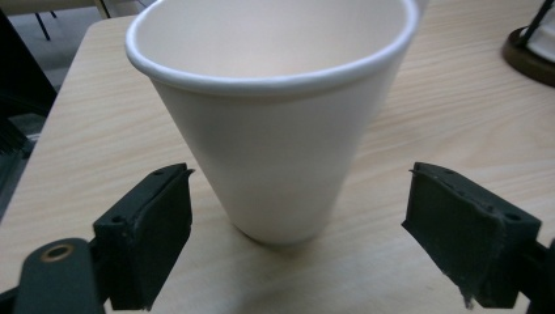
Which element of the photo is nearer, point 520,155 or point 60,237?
point 60,237

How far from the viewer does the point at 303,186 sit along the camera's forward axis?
0.104 metres

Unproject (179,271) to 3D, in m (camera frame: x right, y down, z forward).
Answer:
(-0.049, 0.057, 0.141)

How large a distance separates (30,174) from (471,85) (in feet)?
1.123

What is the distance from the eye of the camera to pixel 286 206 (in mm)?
114

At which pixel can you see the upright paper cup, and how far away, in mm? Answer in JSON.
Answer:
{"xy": [275, 110], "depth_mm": 71}

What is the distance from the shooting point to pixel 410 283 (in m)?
0.133

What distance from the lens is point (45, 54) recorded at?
143.1 cm

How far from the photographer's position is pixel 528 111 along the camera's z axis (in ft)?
0.701

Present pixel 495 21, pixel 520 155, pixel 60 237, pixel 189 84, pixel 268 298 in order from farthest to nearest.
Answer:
1. pixel 495 21
2. pixel 520 155
3. pixel 60 237
4. pixel 268 298
5. pixel 189 84

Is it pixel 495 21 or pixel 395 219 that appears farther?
pixel 495 21

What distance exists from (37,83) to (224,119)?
118.1 cm

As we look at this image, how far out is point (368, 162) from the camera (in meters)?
0.186

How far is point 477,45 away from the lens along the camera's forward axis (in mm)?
284

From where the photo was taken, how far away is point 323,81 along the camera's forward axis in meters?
0.066

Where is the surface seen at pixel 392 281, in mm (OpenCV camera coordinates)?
(54, 59, 134)

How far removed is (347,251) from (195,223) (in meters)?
0.084

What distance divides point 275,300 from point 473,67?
0.266m
